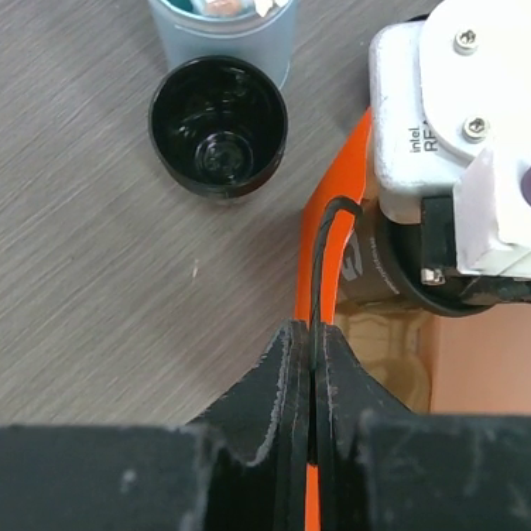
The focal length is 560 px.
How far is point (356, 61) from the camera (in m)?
0.502
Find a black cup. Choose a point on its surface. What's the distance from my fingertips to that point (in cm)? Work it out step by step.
Where the fingertips would meet: at (309, 331), depth ≈ 14.9 cm
Black cup: at (216, 124), depth ≈ 43.1 cm
Ahead = object depth - fingertip depth = 43.1 - 14.9 = 28.2 cm
Right of the fingertips ≈ -7.8 cm
Down from the fingertips ≈ -12.6 cm
Distance = √(ahead² + right² + down²) = √(28.2² + (-7.8)² + (-12.6)²) = 31.9 cm
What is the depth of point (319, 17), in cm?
50.2
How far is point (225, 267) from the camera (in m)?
0.469
